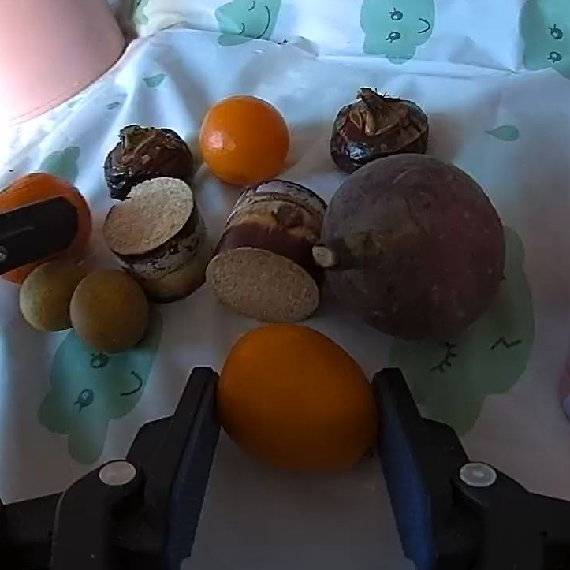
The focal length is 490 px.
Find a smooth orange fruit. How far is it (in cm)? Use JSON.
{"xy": [293, 395], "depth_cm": 10.3}
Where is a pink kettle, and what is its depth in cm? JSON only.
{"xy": [13, 7], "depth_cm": 24.8}
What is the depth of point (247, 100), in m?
0.185
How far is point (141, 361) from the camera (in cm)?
14.9
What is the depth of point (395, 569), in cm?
9.5
